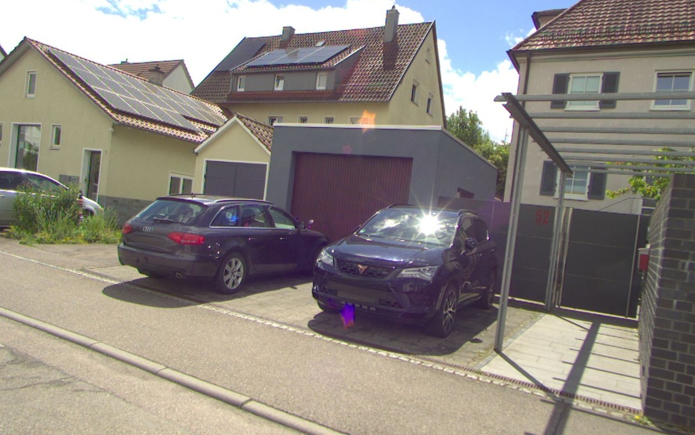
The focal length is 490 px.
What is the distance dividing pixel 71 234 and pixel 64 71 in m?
8.77

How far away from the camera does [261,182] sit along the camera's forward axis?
13.4 meters

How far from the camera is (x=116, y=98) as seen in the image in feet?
57.6

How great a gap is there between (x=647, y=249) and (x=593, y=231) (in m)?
1.94

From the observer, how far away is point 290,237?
8871 mm

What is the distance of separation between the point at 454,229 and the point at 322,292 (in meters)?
2.70

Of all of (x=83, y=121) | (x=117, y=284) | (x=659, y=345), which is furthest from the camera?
(x=83, y=121)

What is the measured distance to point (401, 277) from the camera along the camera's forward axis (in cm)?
564

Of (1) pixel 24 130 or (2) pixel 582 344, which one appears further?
(1) pixel 24 130

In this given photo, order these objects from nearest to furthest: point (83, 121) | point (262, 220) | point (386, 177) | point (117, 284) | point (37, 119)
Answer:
point (117, 284) < point (262, 220) < point (386, 177) < point (83, 121) < point (37, 119)

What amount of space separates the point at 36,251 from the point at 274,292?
5.56 meters

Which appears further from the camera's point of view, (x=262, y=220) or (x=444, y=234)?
(x=262, y=220)

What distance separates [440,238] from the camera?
7691 millimetres

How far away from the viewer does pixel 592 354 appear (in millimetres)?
6089

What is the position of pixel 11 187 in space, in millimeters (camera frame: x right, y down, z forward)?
(-8458, -725, 12163)

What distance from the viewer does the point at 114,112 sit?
1641 centimetres

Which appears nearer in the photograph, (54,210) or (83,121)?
(54,210)

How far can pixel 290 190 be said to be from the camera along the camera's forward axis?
1238 cm

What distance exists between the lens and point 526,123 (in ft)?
18.4

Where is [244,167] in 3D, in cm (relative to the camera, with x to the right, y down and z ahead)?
(-291, -135, 1377)

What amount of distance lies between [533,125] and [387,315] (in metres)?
2.81

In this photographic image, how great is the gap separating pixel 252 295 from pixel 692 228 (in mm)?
5660

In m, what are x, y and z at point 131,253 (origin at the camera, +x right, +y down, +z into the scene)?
(-3.13, 0.50, 7.01)
